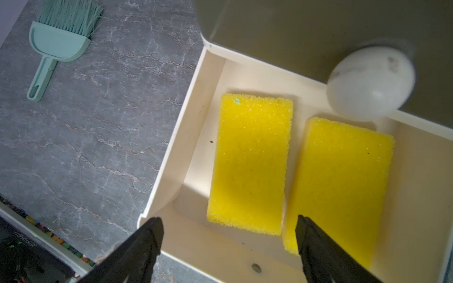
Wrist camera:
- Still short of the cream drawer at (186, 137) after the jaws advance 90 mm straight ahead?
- No
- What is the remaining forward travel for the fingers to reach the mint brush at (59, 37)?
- 26.9 cm
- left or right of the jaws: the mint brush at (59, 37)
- Left
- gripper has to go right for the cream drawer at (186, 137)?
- No
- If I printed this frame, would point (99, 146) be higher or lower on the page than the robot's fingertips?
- Higher
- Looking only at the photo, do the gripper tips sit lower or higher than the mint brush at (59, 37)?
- Lower
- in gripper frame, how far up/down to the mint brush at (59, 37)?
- Up: 11.3 cm
